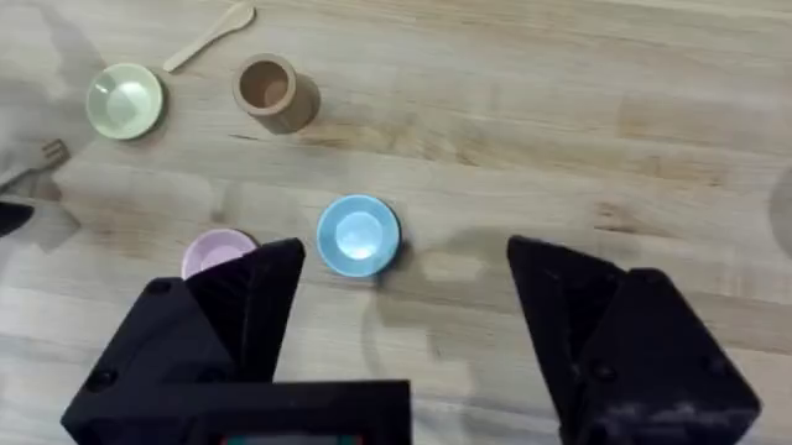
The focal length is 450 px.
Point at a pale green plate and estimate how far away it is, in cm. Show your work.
Position in the image: (125, 100)
Edges: (124, 63), (124, 139)
Size in the image = 139 − 63 = 76 px
Real size ≈ 7.8 cm
Depth = focal length × real size ÷ size in the image = 450 × 7.8 ÷ 76 = 46.2 cm
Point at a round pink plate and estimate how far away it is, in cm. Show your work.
Position in the image: (220, 245)
Edges: (183, 260), (246, 235)
Size in the image = √((246 − 183)² + (260 − 235)²) = 68 px
Real size ≈ 6.4 cm
Depth = focal length × real size ÷ size in the image = 450 × 6.4 ÷ 68 = 42.4 cm
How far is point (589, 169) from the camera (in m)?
0.431
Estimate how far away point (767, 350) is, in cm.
40.7
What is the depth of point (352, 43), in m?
0.458
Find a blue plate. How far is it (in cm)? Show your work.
Position in the image: (359, 235)
Edges: (317, 236), (400, 236)
Size in the image = 400 − 317 = 83 px
Real size ≈ 7.9 cm
Depth = focal length × real size ÷ size in the image = 450 × 7.9 ÷ 83 = 42.8 cm
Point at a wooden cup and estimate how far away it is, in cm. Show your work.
Position in the image: (276, 94)
Edges: (241, 66), (310, 121)
Size in the image = √((310 − 241)² + (121 − 66)²) = 88 px
Real size ≈ 7.7 cm
Depth = focal length × real size ÷ size in the image = 450 × 7.7 ÷ 88 = 39.4 cm
